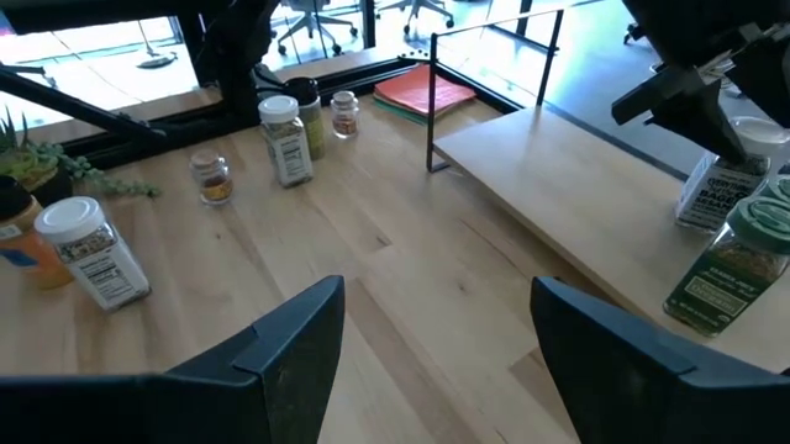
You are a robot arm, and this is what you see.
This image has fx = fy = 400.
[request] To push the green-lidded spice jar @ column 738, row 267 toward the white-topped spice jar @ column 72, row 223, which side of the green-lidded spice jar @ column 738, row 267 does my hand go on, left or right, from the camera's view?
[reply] right
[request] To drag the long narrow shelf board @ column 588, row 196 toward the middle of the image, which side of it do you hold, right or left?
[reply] left
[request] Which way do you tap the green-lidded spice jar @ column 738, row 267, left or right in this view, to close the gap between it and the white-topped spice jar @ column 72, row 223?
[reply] left
